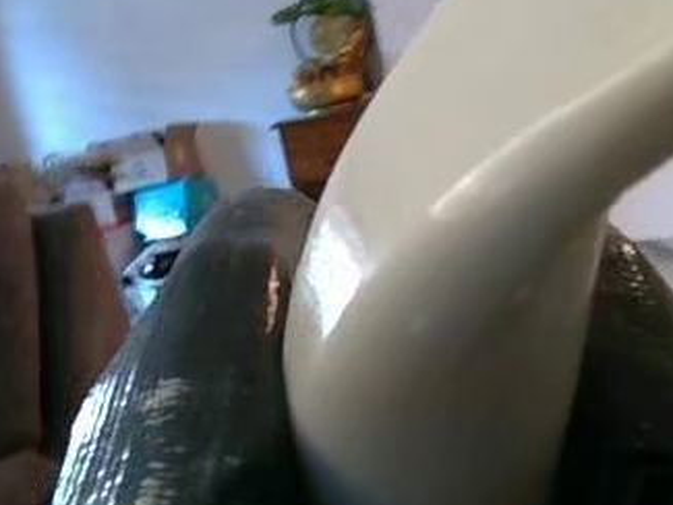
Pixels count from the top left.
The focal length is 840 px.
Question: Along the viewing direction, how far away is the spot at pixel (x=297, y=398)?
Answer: Approx. 2.4 inches.

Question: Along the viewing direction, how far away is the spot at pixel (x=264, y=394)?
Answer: Approx. 2.5 inches.

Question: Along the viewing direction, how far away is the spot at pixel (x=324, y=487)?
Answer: Approx. 2.4 inches.

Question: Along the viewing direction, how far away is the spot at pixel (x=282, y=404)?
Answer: Approx. 2.5 inches.

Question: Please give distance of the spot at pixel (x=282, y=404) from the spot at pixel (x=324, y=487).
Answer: Approx. 0.3 inches.

